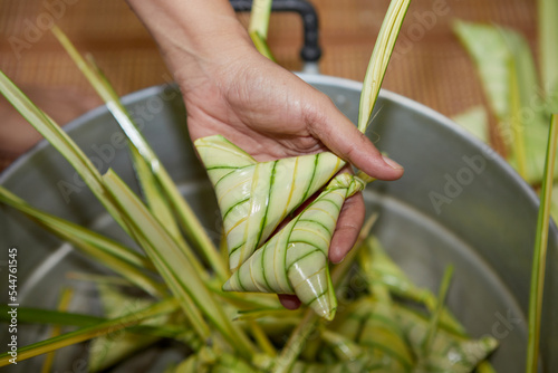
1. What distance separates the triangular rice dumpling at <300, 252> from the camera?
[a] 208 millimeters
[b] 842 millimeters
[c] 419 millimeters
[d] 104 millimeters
[c] 419 millimeters
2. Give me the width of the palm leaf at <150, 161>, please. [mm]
17 millimeters
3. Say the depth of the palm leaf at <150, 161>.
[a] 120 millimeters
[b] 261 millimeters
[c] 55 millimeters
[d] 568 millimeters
[d] 568 millimeters
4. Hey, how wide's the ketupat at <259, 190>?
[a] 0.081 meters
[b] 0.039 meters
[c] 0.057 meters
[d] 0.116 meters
[a] 0.081 meters
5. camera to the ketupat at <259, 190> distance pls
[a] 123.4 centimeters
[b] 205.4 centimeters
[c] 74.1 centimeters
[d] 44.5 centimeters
[d] 44.5 centimeters
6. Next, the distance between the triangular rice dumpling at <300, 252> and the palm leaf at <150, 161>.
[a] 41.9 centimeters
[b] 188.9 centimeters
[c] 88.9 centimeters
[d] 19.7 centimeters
[d] 19.7 centimeters
